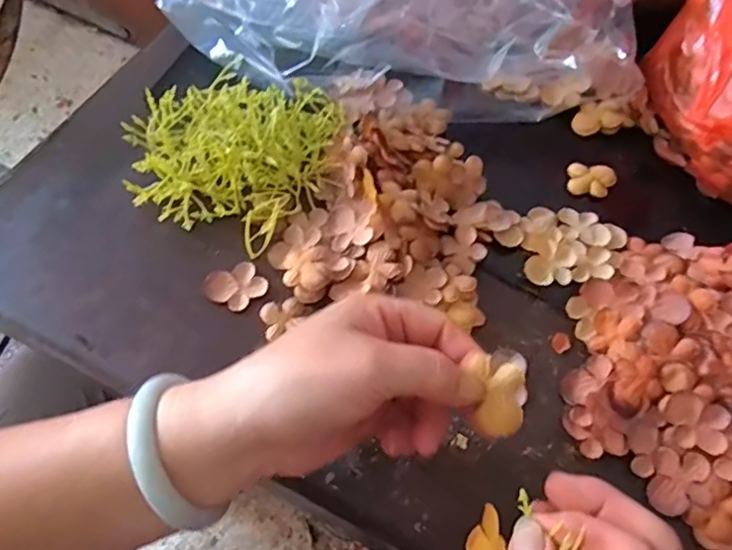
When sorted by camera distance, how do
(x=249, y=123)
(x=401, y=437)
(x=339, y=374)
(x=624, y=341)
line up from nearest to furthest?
(x=339, y=374) → (x=401, y=437) → (x=624, y=341) → (x=249, y=123)

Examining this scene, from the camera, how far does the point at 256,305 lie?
365 mm

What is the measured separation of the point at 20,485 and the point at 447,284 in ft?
0.827

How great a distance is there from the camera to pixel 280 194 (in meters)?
0.398

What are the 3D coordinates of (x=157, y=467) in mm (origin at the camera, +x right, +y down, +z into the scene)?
(-91, 84, 246)

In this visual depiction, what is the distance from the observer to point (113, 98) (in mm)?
450

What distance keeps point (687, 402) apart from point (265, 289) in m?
0.263

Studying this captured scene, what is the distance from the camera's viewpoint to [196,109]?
42.0cm

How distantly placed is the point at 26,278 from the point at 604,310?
375mm

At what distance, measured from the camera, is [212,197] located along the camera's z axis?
39.6 centimetres

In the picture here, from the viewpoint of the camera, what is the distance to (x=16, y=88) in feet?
5.132

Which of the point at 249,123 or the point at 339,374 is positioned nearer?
the point at 339,374

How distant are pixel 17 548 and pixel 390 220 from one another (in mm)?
265

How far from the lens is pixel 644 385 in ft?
1.077

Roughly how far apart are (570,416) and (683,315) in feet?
0.310

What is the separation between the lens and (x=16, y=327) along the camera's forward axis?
13.95 inches

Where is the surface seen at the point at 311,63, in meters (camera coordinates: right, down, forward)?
(-0.044, -0.168, 0.447)

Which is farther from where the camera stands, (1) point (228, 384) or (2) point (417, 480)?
(2) point (417, 480)

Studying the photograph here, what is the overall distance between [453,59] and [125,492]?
37.8 centimetres

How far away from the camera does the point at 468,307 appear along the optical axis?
1.186 ft

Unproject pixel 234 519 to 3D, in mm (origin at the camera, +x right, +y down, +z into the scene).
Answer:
(-235, 439, 1008)

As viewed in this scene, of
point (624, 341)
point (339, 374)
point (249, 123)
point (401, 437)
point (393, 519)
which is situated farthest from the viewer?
point (249, 123)

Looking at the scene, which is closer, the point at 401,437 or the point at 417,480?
the point at 401,437
